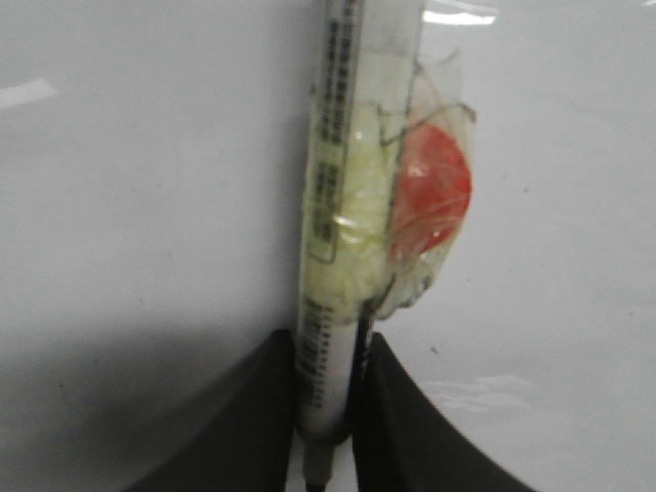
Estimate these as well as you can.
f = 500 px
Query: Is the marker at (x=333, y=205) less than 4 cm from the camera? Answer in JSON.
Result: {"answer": false}
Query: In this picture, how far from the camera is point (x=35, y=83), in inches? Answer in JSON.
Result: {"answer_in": 3.7}
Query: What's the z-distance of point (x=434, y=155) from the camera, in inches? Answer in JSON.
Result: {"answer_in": 3.4}
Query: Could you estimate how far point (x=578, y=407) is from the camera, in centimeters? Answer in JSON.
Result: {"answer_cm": 12.9}
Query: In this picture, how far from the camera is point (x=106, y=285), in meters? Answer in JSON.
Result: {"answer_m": 0.108}
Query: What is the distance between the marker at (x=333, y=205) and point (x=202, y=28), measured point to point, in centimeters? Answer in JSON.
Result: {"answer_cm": 4.2}
